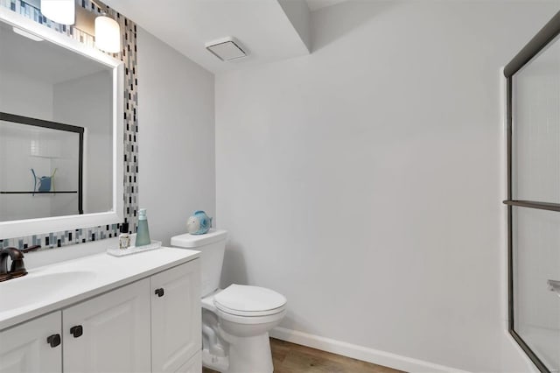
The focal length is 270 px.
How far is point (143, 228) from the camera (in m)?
1.489
